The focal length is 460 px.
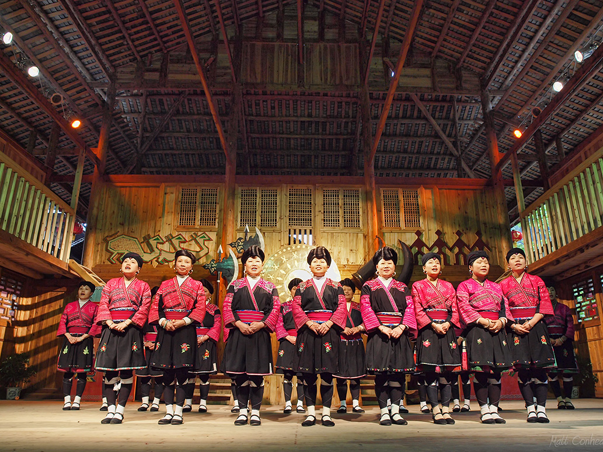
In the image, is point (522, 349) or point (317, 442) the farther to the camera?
point (522, 349)

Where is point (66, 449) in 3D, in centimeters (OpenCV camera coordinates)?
(-116, 110, 225)

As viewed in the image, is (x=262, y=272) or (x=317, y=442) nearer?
(x=317, y=442)

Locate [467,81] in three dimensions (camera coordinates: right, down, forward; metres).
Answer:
(3.83, -3.31, 10.43)

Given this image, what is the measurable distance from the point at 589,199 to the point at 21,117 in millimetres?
10710

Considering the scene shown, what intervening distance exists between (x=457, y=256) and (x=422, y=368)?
5.84 meters

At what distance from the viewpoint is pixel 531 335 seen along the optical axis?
154 inches

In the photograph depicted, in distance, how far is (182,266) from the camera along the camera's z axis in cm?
396

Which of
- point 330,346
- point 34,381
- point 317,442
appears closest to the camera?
point 317,442

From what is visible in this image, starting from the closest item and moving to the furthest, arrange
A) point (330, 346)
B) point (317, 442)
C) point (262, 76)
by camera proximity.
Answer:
point (317, 442), point (330, 346), point (262, 76)

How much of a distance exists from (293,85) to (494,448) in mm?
9196

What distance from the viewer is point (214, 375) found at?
23.3 ft

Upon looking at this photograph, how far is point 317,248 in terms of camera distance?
401cm

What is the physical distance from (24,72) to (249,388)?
807 centimetres

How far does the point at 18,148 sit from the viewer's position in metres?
8.92

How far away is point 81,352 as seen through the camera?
17.9 feet

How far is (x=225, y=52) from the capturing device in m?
10.7

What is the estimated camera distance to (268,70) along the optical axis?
10485 mm

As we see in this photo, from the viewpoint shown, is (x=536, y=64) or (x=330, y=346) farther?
(x=536, y=64)

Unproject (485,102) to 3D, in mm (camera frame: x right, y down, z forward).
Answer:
(4134, -2781, 10195)

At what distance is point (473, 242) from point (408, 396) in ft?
14.0

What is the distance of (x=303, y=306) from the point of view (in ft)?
12.8

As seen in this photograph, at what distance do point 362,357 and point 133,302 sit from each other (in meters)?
2.09
